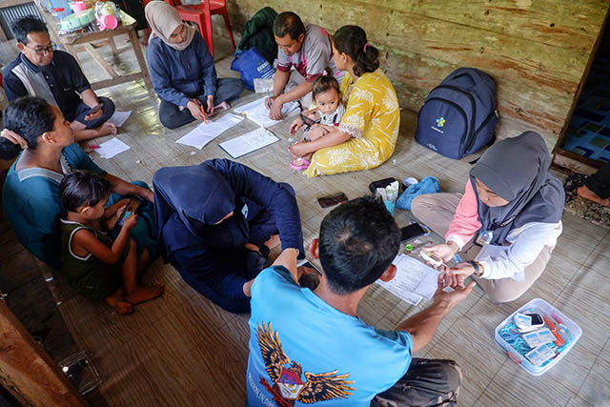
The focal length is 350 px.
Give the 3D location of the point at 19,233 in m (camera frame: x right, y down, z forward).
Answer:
(-1.39, 0.14, 1.71)

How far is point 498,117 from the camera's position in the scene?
2.60 m

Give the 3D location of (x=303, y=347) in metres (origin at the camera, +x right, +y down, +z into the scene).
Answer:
(0.00, 0.34, 0.84)

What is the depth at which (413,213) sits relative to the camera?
2117 mm

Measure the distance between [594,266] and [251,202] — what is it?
1.78 m

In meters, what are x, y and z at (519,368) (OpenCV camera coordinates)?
(0.89, 0.68, 1.45)

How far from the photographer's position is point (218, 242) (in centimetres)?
170

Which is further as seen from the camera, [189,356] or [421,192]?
[421,192]

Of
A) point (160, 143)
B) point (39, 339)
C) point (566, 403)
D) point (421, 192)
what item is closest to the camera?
point (566, 403)

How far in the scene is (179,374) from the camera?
150 cm

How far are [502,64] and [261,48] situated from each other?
237cm

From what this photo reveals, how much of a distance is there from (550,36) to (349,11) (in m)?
1.72

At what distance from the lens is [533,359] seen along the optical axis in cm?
140

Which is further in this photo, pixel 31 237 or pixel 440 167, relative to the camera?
pixel 440 167

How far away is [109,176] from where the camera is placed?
2049 mm

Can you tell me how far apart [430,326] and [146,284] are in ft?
4.73

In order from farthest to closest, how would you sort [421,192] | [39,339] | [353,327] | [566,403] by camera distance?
1. [421,192]
2. [39,339]
3. [566,403]
4. [353,327]

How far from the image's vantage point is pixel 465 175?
2.44m

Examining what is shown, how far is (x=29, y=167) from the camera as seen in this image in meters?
1.71

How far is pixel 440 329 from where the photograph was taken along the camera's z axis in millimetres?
1594

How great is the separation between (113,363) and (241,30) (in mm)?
4415

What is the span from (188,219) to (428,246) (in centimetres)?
114
